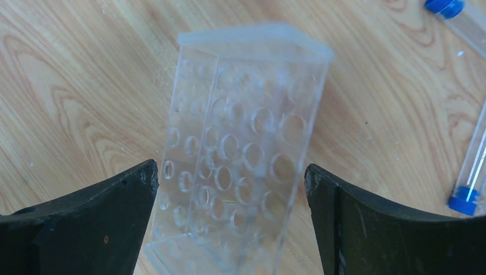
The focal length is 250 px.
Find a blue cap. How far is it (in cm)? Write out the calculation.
Location: (465, 206)
Opposite edges: (459, 212), (468, 187)
Size in the image = sqrt((468 - 459)**2 + (212 - 187)**2) = 27 px
Physical size ~ 1.7 cm
Depth = focal length * physical size / size in the image = 250 * 1.7 / 27 = 15.7 cm
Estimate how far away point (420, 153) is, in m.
0.166
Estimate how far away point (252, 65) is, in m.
0.153
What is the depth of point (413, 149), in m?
0.166
